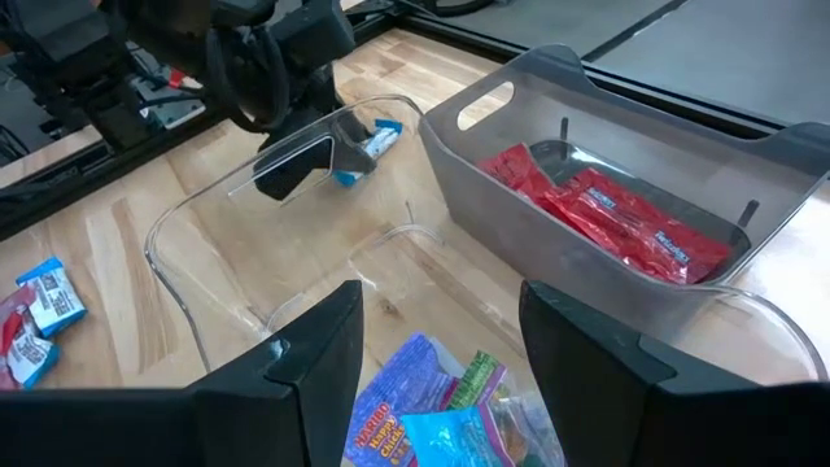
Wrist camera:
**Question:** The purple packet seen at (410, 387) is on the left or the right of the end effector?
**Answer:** left

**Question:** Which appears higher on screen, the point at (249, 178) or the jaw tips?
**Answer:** the point at (249, 178)

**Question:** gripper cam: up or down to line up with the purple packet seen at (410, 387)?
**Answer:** down

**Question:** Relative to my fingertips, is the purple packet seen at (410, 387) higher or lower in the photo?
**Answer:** lower

